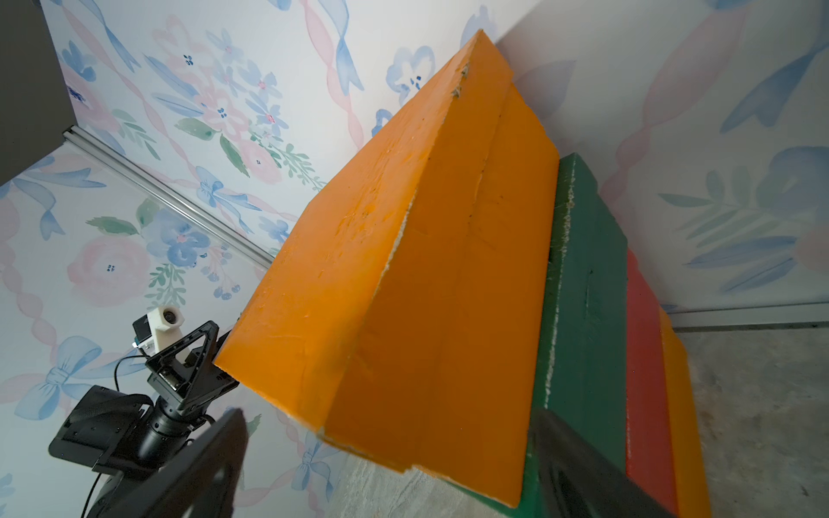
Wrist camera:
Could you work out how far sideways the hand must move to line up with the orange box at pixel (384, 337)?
0.5 cm to the left
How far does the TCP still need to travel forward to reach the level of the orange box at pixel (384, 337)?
2.4 cm
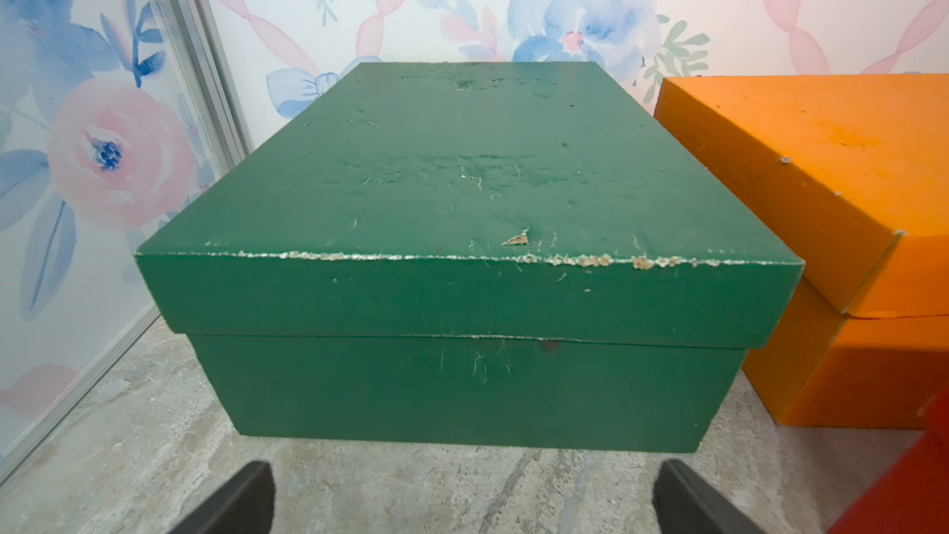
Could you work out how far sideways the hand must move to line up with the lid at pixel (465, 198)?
0.1 cm to the left
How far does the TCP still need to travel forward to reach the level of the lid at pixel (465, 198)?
10.6 cm
